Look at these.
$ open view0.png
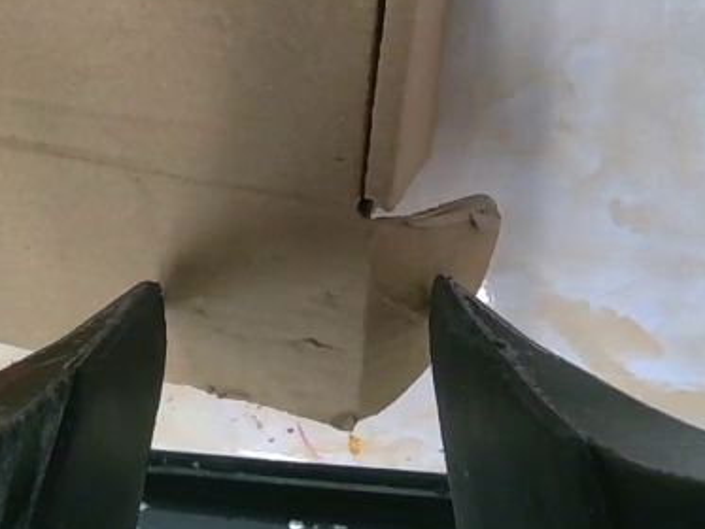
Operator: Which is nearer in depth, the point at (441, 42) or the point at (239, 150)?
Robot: The point at (239, 150), by the look of it.
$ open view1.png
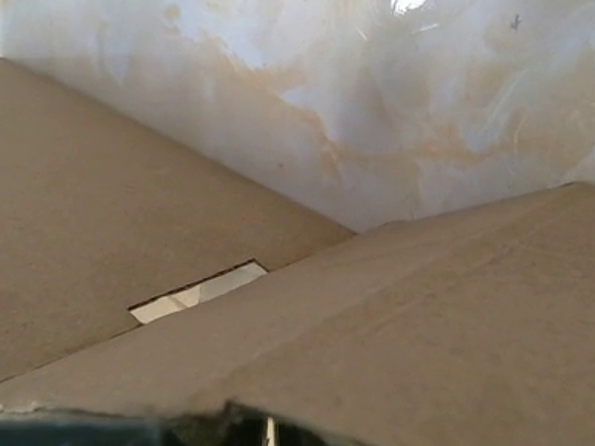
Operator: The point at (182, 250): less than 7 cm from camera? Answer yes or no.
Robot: no
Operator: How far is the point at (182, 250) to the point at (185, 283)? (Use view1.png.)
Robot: I'd say 1.2 cm.
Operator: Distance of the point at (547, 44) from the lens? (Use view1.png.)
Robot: The camera is 10.2 cm from the point at (547, 44).
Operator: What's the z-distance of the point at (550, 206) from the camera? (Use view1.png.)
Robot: Around 9.9 cm.
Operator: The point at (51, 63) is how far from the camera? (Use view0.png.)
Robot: Maybe 13.6 cm.
